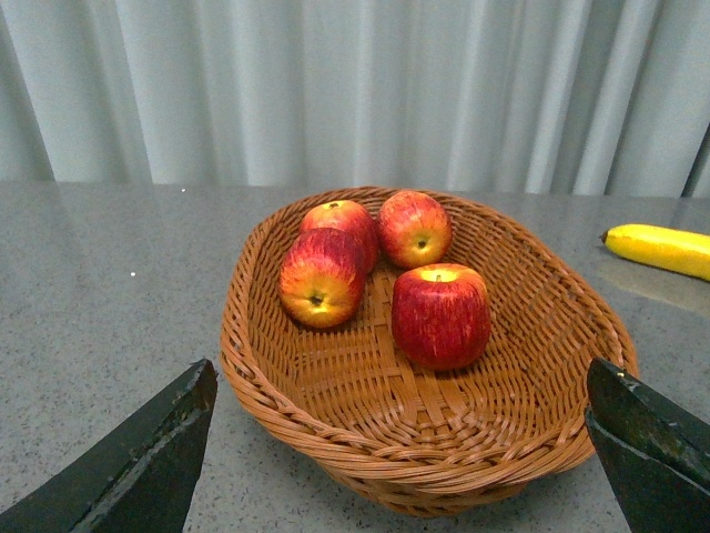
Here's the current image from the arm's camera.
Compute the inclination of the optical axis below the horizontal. approximately 29 deg
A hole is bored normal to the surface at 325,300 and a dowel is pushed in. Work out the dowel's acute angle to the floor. approximately 1 deg
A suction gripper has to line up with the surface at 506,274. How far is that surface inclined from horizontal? approximately 62 deg
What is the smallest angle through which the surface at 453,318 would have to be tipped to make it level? approximately 66 deg
